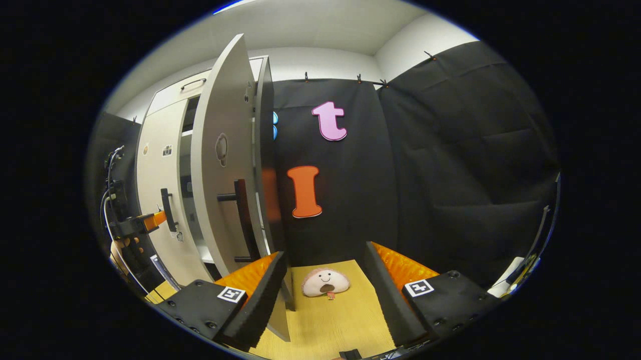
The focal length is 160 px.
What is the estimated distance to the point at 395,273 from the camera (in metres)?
0.086

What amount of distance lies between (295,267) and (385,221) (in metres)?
0.648

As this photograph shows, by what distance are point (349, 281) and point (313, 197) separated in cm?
57.0

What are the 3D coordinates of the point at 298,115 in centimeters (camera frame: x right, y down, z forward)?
(-13.9, -47.1, 89.4)

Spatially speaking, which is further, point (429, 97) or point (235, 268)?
point (429, 97)

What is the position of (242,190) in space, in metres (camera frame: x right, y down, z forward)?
(-0.100, 0.010, 0.186)

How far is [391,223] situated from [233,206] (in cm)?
94.4

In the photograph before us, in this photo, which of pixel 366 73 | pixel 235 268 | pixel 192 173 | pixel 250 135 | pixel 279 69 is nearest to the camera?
pixel 192 173

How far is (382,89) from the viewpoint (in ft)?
3.150

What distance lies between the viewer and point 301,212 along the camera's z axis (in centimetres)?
90.4

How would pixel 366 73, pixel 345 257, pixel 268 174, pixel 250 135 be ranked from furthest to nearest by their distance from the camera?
pixel 366 73 → pixel 345 257 → pixel 268 174 → pixel 250 135

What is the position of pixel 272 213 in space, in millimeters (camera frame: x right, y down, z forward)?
(-151, 103, 474)

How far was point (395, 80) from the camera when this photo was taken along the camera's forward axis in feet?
2.735

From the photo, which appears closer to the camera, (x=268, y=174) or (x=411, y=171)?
(x=268, y=174)

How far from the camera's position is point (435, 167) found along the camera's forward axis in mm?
688

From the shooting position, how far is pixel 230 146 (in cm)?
23.8

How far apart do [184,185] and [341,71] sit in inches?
70.07

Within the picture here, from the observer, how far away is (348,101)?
3.086 feet

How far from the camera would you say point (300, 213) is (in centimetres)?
90.3

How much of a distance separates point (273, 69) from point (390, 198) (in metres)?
1.657

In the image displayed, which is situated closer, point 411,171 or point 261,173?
point 261,173

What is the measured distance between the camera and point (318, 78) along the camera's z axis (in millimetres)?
939

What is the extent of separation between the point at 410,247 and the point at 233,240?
1.005 m
